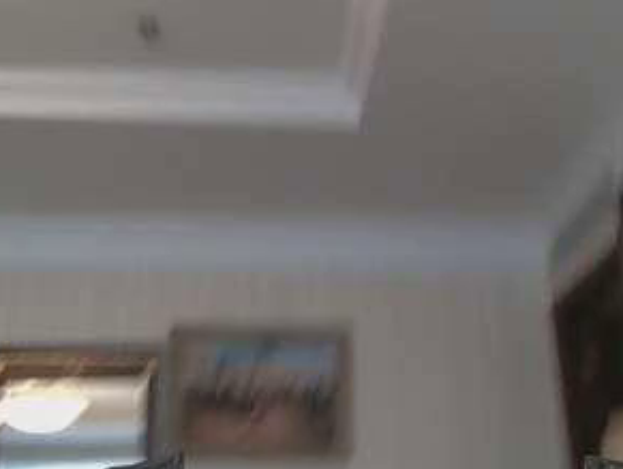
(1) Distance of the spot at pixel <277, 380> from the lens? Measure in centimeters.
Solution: around 371.7 cm
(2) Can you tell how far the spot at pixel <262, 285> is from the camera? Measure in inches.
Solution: around 153.2 in
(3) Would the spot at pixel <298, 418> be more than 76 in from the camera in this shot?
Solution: yes
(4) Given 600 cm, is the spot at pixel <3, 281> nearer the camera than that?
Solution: yes
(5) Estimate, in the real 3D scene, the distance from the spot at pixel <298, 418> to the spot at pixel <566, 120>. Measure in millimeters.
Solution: around 1677 mm
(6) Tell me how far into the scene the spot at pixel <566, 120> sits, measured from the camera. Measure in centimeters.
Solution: around 315.8 cm
